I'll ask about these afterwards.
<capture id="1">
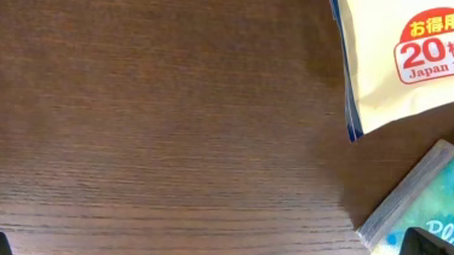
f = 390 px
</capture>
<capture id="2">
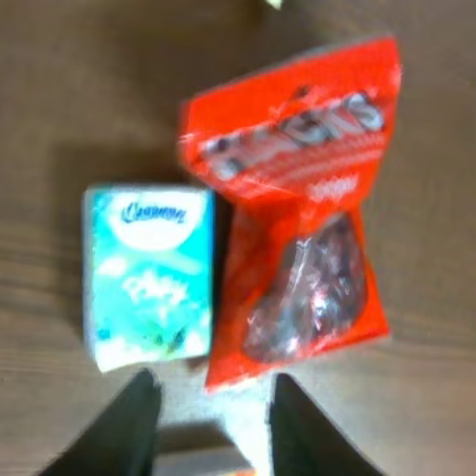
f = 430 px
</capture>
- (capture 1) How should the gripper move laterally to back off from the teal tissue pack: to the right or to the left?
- left
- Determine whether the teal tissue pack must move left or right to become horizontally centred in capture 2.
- right
